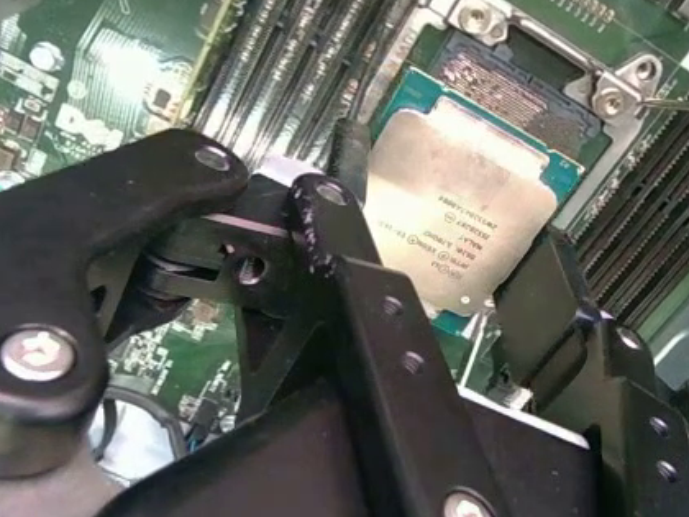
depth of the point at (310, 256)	3.8 in
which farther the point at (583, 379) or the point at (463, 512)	the point at (583, 379)
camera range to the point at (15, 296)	2.6 in
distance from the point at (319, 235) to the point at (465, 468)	1.7 in
